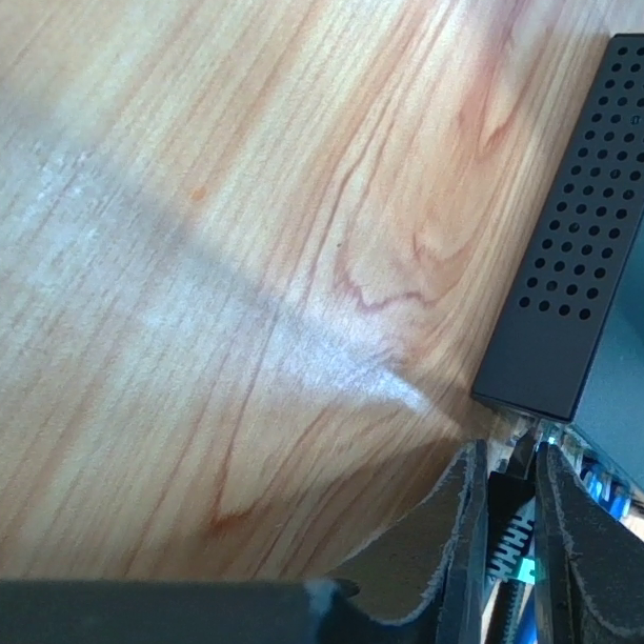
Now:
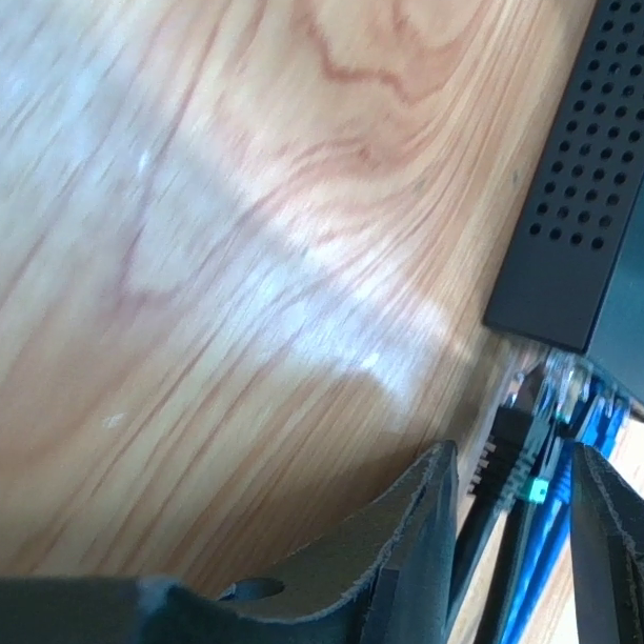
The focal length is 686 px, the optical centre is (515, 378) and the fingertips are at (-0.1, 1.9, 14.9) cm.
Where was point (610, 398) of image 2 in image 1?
[608, 482]
